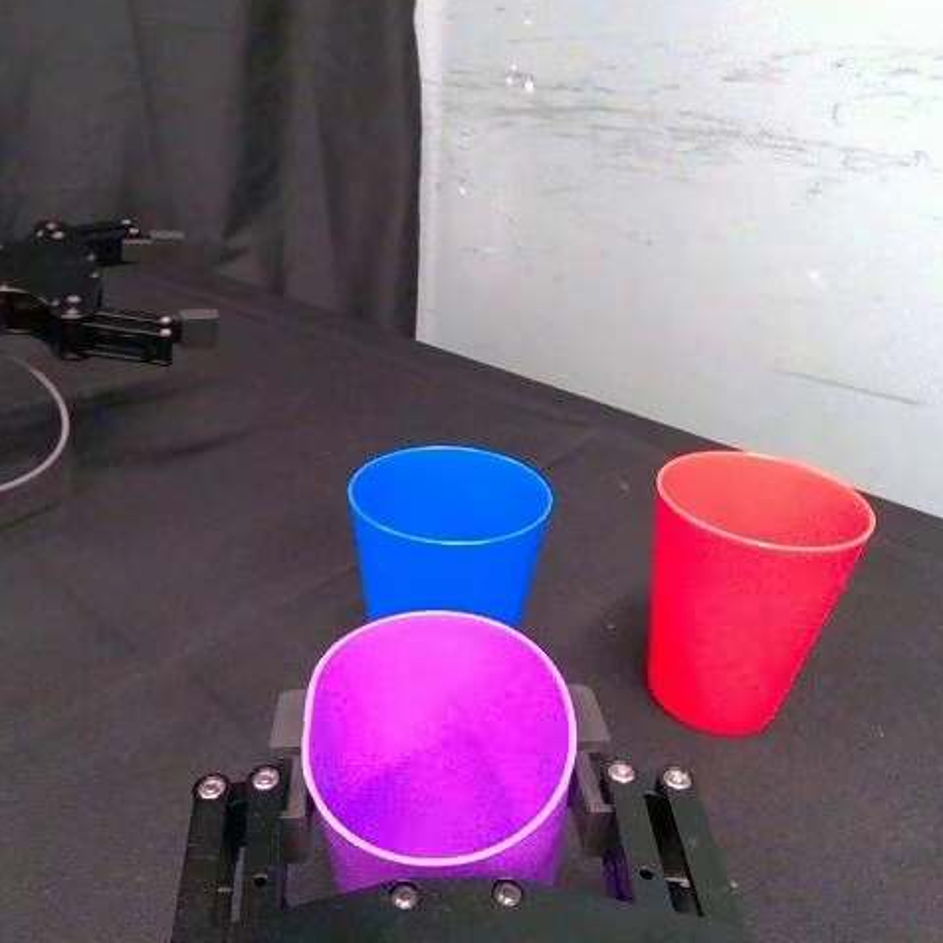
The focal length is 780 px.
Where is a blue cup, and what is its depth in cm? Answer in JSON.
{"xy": [446, 518], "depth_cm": 28.4}
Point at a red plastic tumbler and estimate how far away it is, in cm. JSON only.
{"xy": [741, 656], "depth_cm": 24.1}
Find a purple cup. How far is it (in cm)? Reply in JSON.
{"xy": [438, 714], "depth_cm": 18.8}
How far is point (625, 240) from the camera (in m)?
0.78
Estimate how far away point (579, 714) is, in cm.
17.0
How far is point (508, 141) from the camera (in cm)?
84.2
